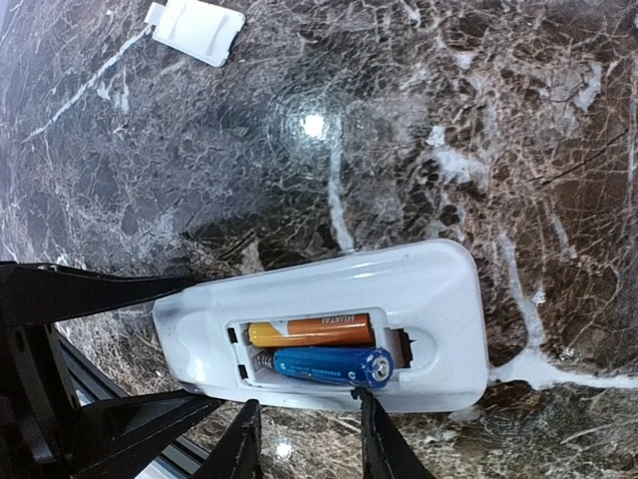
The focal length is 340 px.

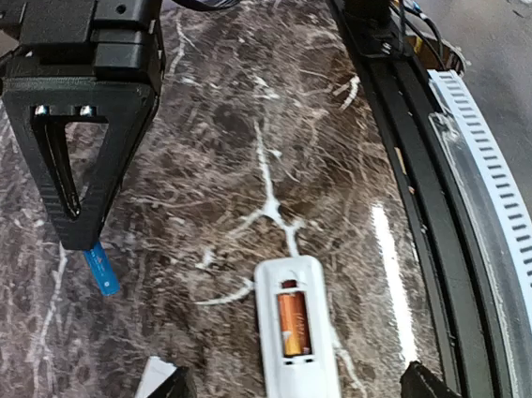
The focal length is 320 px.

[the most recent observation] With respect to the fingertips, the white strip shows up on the right side of the frame.
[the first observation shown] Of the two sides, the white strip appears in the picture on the left.
